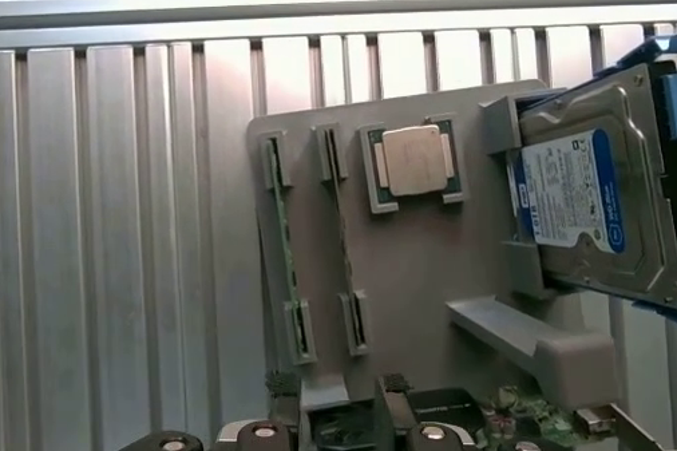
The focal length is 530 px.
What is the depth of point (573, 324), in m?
0.355
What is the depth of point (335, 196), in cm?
33.3
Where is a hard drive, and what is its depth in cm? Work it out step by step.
Position in the image: (614, 175)
Edges: (605, 72), (629, 297)
Size in the image = sqrt((629 - 605)^2 + (297 - 72)^2) = 226 px
True size: about 10.4 cm
Depth = focal length * true size / size in the image = 530 * 10.4 / 226 = 24.4 cm
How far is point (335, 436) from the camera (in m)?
0.287
